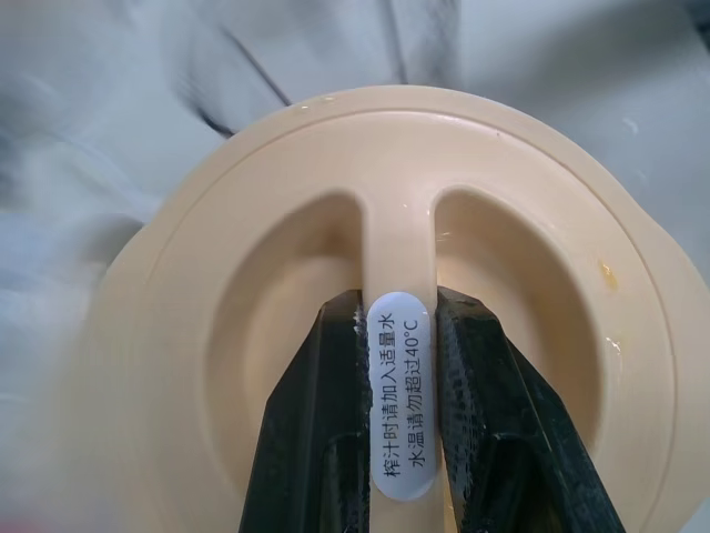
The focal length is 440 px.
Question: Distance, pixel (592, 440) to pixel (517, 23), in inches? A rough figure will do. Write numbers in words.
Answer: fourteen inches

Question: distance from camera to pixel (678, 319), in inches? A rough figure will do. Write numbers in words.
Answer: four inches

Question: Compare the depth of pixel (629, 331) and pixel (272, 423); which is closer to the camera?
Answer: pixel (272, 423)

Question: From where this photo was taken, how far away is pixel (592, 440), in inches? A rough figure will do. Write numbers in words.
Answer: four inches

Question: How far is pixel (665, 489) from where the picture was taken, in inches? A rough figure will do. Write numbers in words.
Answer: three inches

